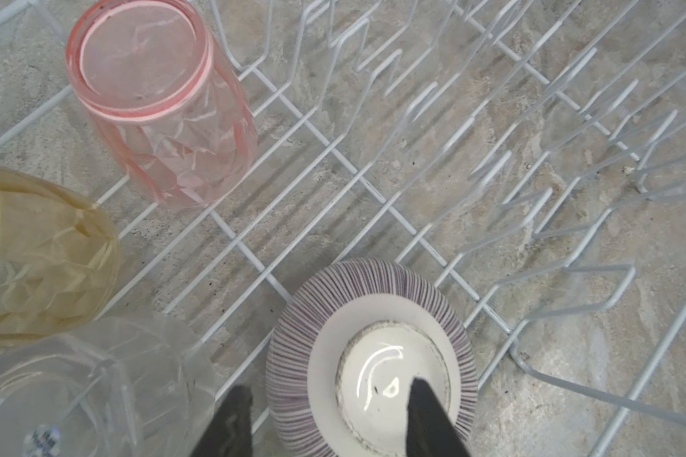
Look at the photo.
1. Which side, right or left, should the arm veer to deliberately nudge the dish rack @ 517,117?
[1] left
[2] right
[2]
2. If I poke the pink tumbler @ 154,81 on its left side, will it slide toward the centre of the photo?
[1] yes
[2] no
[1]
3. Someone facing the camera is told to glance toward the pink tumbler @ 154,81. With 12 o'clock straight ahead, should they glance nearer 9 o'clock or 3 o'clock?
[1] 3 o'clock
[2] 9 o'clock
[1]
